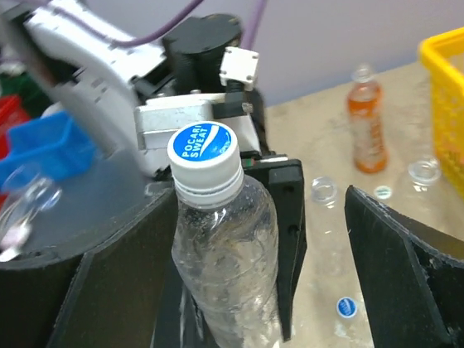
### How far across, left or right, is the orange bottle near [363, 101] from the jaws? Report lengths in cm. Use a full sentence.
Measured sideways from the fingers, the position of the orange bottle near [363, 101] is 15.5cm to the right.

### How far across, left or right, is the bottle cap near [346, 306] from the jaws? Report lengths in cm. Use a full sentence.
Measured sideways from the fingers, the position of the bottle cap near [346, 306] is 12.2cm to the right.

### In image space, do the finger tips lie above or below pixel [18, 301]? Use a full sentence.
The finger tips appear above pixel [18, 301] in the picture.

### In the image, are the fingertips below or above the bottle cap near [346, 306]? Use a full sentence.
In the image, the fingertips are above the bottle cap near [346, 306].

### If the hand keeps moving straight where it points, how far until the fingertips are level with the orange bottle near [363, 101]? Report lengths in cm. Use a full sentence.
The remaining forward travel before the fingers are even with the orange bottle near [363, 101] is 30.5cm.

